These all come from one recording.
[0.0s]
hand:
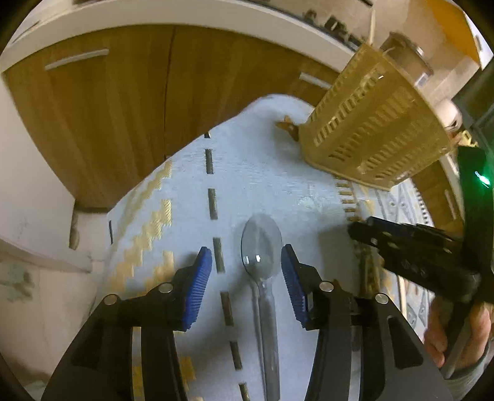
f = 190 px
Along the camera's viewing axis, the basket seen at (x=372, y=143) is 6.3 inches out.
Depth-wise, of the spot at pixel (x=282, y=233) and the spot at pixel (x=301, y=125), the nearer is the spot at pixel (x=282, y=233).
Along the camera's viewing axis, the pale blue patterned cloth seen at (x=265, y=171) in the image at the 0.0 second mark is 7.1 inches out.
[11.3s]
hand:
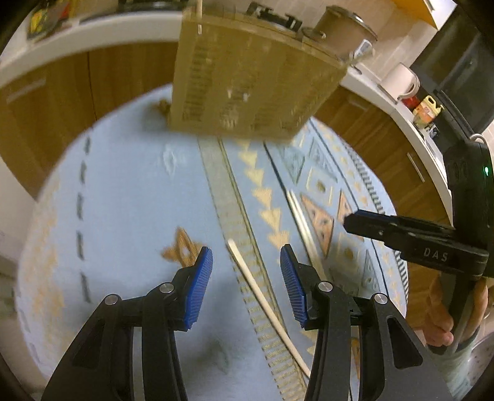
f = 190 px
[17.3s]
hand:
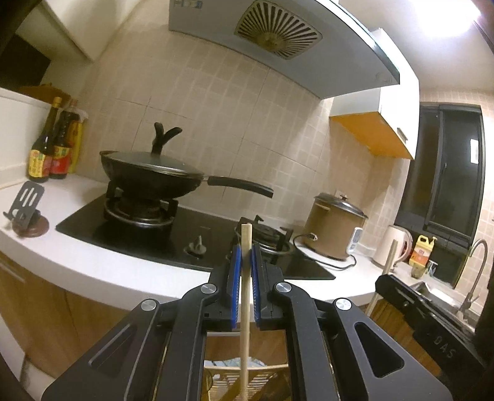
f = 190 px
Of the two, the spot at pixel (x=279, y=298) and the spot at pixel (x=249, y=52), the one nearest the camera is the spot at pixel (x=279, y=298).
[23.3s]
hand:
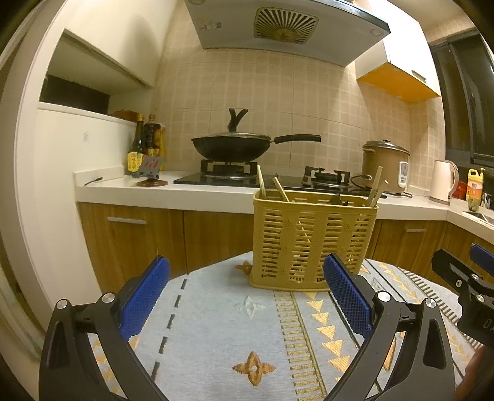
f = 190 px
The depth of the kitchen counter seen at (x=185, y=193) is 17.6 inches.
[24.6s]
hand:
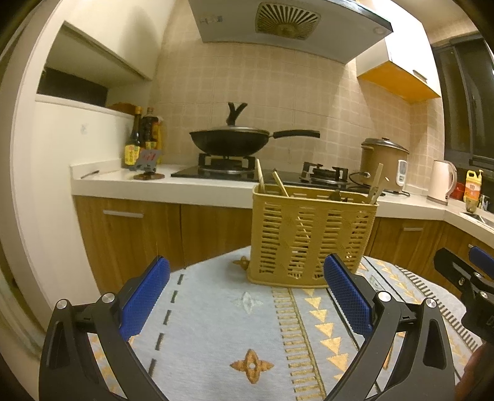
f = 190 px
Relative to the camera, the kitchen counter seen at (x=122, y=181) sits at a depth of 16.8 inches.
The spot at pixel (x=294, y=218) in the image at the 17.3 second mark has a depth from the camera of 40.3 inches.
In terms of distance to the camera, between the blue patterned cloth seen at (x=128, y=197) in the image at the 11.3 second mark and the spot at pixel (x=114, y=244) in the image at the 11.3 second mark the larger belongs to the blue patterned cloth seen at (x=128, y=197) in the image at the 11.3 second mark.
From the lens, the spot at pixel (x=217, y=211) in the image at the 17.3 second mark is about 33.8 inches away.
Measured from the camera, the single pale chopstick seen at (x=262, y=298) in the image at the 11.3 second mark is 6.3 inches away.
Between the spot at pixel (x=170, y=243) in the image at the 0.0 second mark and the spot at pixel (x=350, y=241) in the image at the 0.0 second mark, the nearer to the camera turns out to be the spot at pixel (x=170, y=243) in the image at the 0.0 second mark.
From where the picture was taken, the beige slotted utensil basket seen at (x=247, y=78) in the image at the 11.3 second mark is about 6.4 inches away.
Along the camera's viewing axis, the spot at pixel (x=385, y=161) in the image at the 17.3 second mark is 42.5 inches out.
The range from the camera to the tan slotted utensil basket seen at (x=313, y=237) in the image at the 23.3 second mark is 9.8 inches.
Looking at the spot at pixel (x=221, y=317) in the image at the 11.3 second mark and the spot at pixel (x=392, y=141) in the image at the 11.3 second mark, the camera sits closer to the spot at pixel (x=221, y=317) in the image at the 11.3 second mark.
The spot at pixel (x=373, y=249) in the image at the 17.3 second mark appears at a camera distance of 42.1 inches.
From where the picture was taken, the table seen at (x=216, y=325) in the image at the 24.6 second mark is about 7.7 inches away.
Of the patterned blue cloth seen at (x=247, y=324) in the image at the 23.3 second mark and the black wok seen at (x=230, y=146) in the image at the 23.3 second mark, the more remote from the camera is the black wok.
